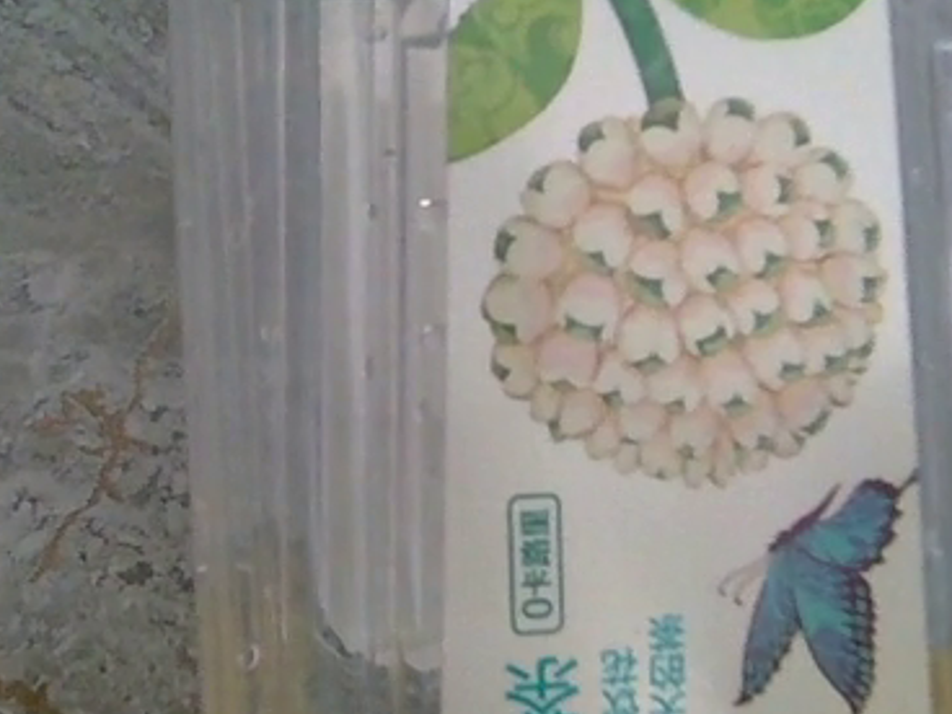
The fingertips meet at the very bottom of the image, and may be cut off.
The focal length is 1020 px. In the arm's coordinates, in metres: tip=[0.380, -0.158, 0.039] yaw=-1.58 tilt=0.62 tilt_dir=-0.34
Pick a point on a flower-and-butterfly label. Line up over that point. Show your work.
Flower-and-butterfly label: at (686, 681)
Spot straight below the gripper: (360, 701)
Offset right in the picture ≈ 0.010 m
Offset up in the picture ≈ 0.010 m
Picture right, in the arm's axes = (cos(yaw), sin(yaw)) = (cos(-1.58), sin(-1.58)) = (-0.009, -1.000)
Picture up, in the arm's axes = (-sin(yaw), cos(yaw)) = (1.000, -0.009)
Move = offset right * picture right + offset up * picture up = 0.010 * (-0.009, -1.000) + 0.010 * (1.000, -0.009) = (0.010, -0.010) m
Target = tip + move = (0.380, -0.158) + (0.010, -0.010) = (0.390, -0.168) m
Length of the move = sqrt(0.010^2 + (-0.010)^2) = 0.014 m
Lined up before the move (within 0.02 m)? 0.014 < 0.02, so yes
